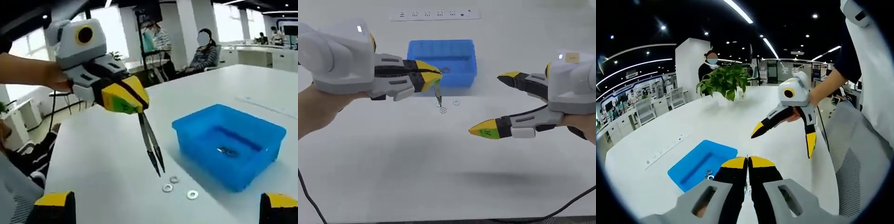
excess range of the spot at pixel (99,139) relative to the spot at pixel (92,197) (centimetres) ... 18.2
range to the container seen at (261,136) (centimetres) ... 22.4
the washers seen at (168,187) range from camera (centimetres) ... 21.5
camera range to the spot at pixel (95,35) (centimetres) ... 20.7
